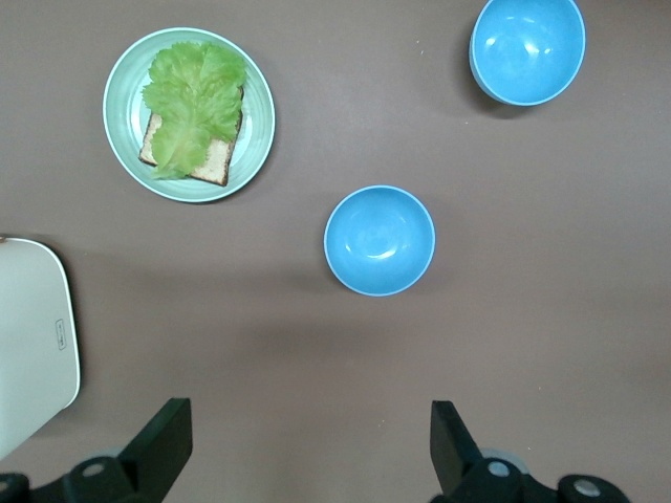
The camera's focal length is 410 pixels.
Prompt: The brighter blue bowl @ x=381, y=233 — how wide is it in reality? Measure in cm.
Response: 13cm

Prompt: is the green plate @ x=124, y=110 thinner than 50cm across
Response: yep

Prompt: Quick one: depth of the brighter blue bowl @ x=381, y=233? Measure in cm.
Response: 53cm

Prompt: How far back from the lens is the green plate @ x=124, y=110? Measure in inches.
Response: 19in

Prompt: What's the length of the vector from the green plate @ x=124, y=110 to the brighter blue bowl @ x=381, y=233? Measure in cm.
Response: 35cm

